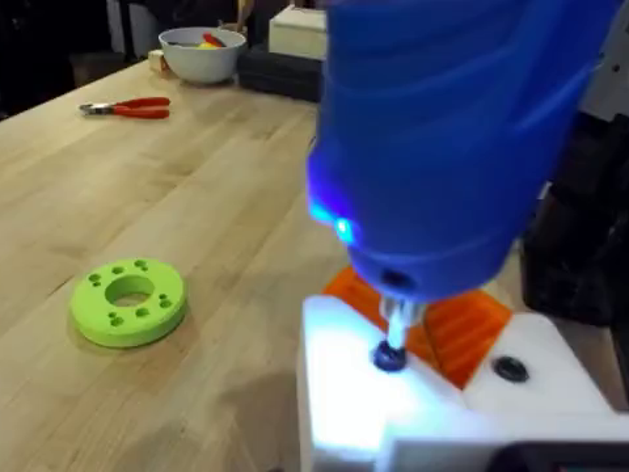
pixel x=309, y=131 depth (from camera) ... 720 mm
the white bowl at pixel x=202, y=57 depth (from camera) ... 787 mm
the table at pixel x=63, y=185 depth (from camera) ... 530 mm
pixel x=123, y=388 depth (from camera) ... 322 mm
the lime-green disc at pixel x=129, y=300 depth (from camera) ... 385 mm
